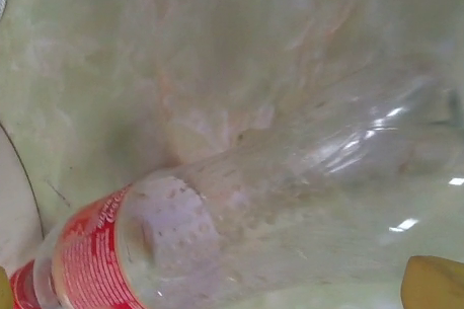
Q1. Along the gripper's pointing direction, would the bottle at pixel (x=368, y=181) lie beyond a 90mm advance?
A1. no

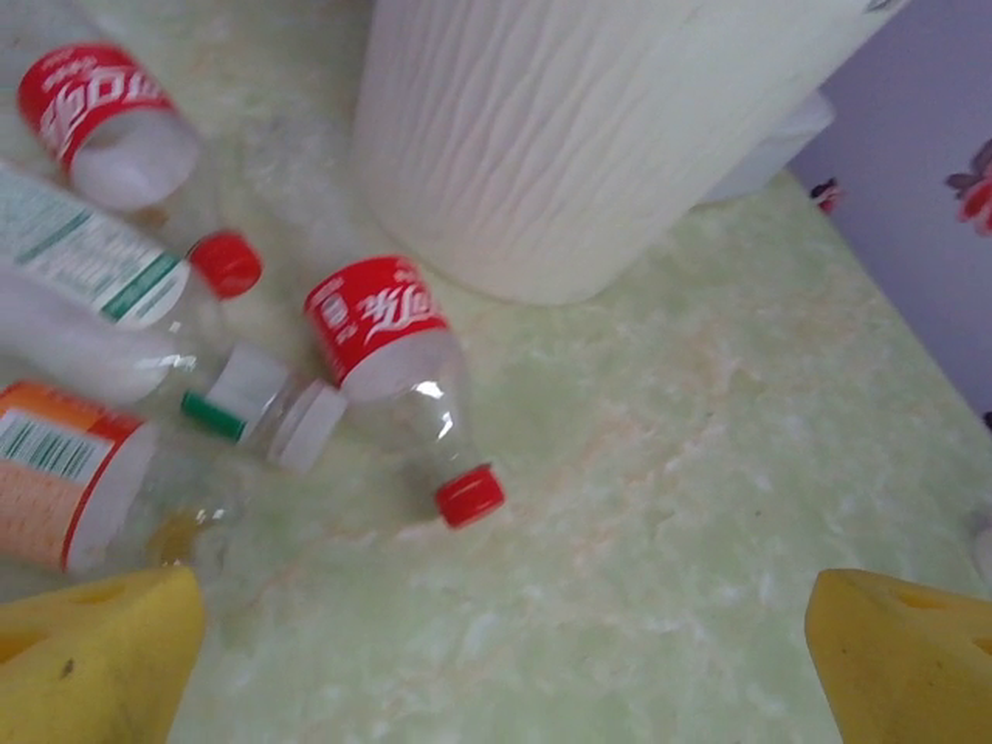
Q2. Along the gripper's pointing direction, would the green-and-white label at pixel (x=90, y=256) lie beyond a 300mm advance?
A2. no

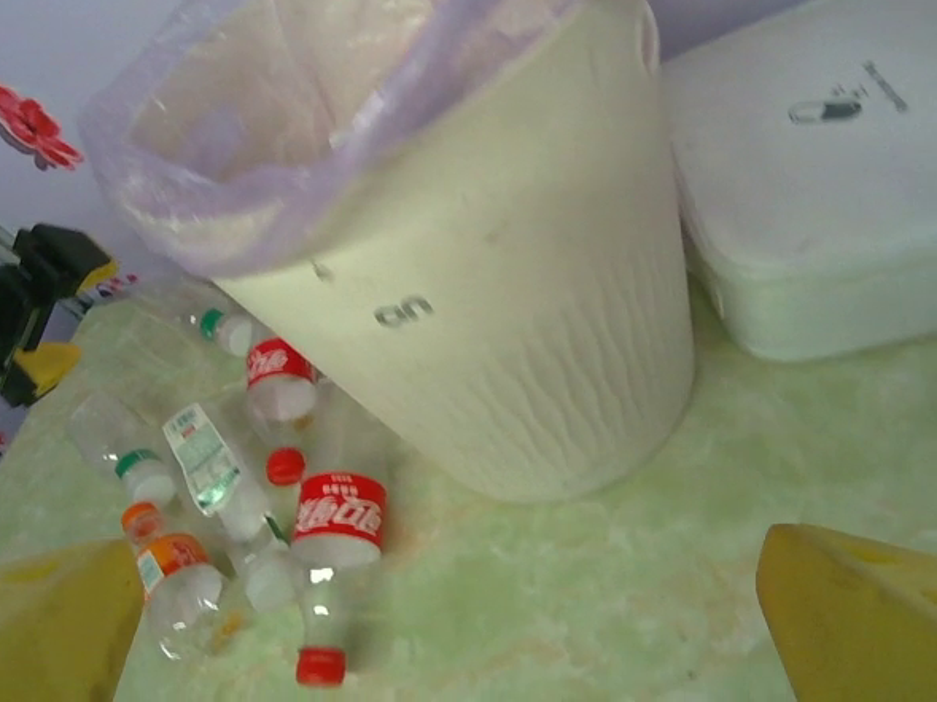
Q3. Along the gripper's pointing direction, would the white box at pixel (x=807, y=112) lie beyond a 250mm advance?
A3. yes

